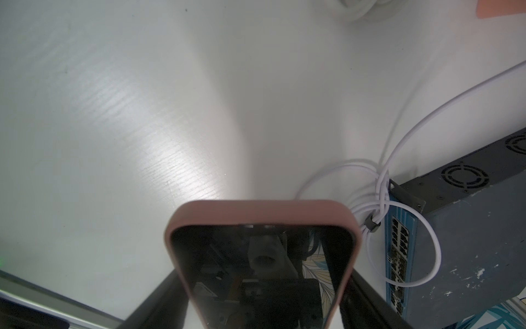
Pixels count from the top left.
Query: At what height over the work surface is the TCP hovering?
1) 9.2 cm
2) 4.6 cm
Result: 1
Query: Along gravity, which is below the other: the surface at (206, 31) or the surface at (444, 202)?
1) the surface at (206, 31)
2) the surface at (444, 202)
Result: 1
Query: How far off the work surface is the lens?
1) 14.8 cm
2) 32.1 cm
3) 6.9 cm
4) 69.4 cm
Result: 1
